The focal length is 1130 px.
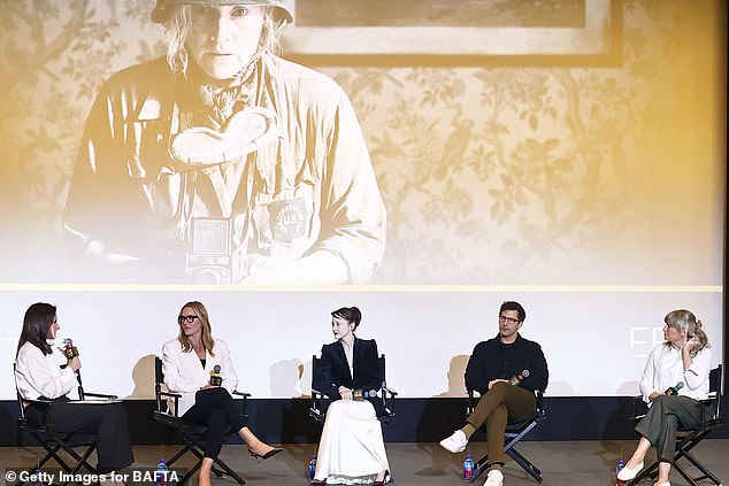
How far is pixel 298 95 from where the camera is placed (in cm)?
732

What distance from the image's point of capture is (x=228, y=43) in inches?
286

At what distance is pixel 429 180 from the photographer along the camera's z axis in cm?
738

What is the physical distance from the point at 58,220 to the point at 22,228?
0.74ft

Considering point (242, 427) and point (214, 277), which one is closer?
point (242, 427)

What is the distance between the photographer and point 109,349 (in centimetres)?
717

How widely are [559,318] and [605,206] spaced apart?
31.7 inches

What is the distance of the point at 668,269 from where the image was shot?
24.5ft

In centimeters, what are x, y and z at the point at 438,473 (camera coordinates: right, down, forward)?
(42, 130, 636)

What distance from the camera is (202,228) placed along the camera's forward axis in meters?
7.21

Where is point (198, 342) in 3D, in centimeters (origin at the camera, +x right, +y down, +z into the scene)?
(-91, 55, 618)

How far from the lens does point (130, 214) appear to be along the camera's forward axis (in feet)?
23.6

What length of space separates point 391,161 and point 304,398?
1630 mm

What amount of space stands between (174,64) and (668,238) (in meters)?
3.42

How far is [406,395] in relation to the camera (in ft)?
24.1

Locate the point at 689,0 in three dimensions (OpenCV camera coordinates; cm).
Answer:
(216, -161, 752)

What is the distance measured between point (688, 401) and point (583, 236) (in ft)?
5.78

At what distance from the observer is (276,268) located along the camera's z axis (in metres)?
7.25

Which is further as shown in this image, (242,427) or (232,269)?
(232,269)

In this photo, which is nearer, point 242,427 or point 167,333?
point 242,427

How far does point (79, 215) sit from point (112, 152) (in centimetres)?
45
